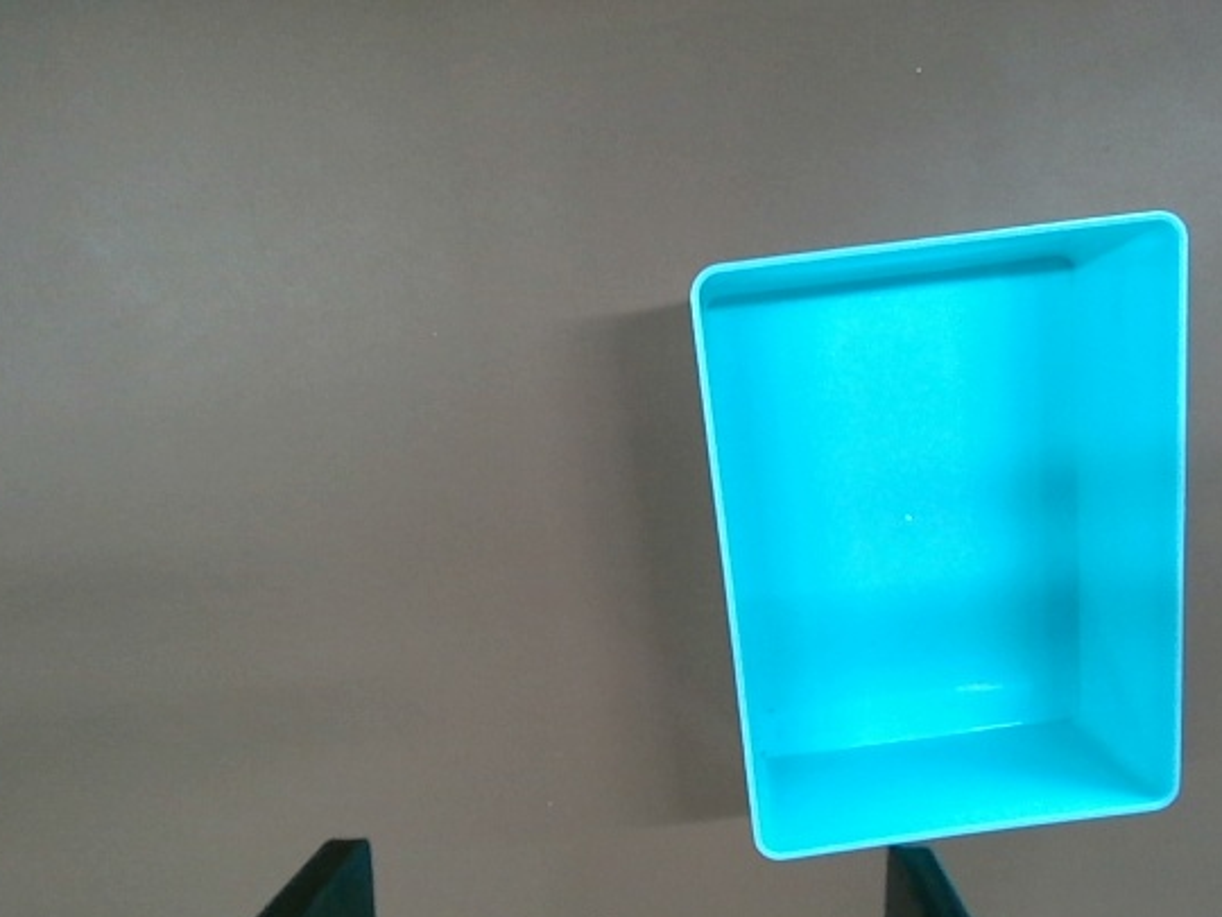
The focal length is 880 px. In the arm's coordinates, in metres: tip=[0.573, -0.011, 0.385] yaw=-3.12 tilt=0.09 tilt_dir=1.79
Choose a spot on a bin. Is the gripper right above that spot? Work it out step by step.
Bin: pixel (1132, 499)
Where the gripper would land: (659, 516)
Gap right in the picture ≈ 0.265 m
Gap up in the picture ≈ 0.015 m
Picture right, in the arm's axes = (cos(yaw), sin(yaw)) = (cos(-3.12), sin(-3.12)) = (-1.000, -0.022)
Picture up, in the arm's axes = (-sin(yaw), cos(yaw)) = (0.022, -1.000)
Move = gap right × picture right + gap up × picture up = 0.265 × (-1.000, -0.022) + 0.015 × (0.022, -1.000) = (-0.265, -0.021) m
New position = tip + move = (0.573, -0.011) + (-0.265, -0.021) = (0.308, -0.032) m
Distance to move = √((-0.265)² + (-0.021)²) = 0.266 m
Lined up (within 0.02 m)? 0.266 ≥ 0.02, so no
